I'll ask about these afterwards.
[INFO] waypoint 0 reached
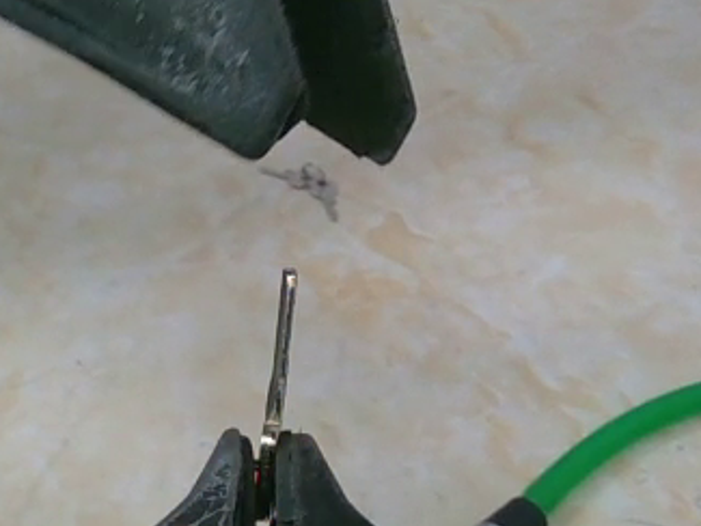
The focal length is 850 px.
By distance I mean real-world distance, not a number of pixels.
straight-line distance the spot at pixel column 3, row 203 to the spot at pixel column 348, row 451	24.7 centimetres.
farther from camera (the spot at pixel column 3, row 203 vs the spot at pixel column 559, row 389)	The spot at pixel column 3, row 203.
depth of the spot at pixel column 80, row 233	43.9 centimetres.
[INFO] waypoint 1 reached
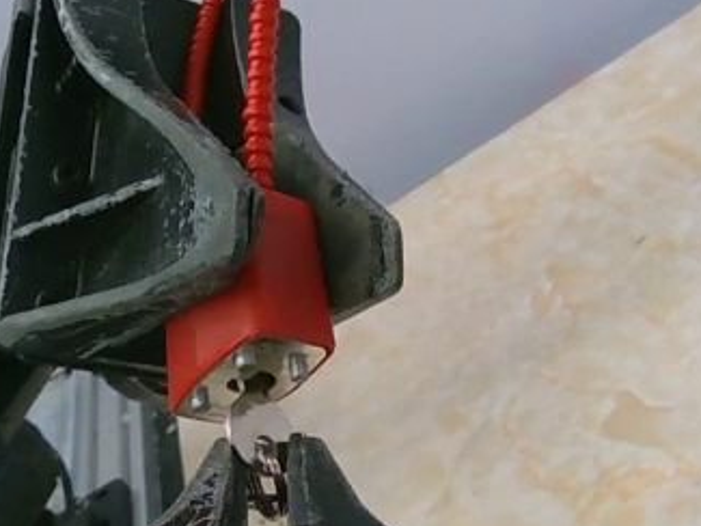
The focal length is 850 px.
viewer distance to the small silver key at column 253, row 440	13.7 centimetres.
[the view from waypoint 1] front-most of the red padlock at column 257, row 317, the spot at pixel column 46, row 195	The red padlock at column 257, row 317.
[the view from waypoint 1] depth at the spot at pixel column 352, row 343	56.4 centimetres.
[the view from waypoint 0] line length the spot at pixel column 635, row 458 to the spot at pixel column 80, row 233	29.0 centimetres.
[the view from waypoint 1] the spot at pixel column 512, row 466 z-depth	41.3 centimetres.
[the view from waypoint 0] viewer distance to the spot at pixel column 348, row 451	34.2 centimetres.
